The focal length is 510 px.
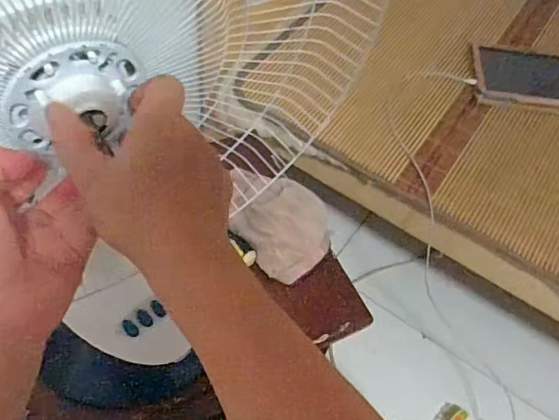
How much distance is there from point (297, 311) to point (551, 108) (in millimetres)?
695

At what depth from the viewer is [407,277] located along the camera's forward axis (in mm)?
1125

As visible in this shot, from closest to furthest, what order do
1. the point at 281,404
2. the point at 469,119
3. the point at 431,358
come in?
1. the point at 281,404
2. the point at 469,119
3. the point at 431,358

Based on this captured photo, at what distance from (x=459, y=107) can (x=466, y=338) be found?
46.3 cm

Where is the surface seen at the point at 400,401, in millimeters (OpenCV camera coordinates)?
(267, 432, 1117)

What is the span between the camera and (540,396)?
1.03 m

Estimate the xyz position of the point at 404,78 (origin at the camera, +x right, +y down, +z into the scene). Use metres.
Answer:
(0.231, -0.240, 0.995)

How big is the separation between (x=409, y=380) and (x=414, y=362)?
4.2 cm

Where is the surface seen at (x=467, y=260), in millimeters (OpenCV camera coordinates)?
(383, 109, 1060)

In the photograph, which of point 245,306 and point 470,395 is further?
point 470,395

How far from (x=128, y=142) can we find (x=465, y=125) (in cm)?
79.5

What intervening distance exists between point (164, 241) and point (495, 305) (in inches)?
36.84

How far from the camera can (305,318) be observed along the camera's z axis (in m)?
0.60

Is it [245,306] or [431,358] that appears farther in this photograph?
[431,358]

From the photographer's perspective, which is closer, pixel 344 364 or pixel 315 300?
pixel 315 300

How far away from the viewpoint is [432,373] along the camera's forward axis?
3.564 feet

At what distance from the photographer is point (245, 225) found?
23.89 inches

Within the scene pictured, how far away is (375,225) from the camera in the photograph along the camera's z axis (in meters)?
1.15

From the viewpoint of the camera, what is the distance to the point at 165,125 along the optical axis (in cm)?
29.6

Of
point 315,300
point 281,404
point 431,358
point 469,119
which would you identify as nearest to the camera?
point 281,404

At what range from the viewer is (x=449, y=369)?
1.07 metres

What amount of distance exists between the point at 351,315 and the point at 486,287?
0.57 meters

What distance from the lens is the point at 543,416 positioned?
102.6cm
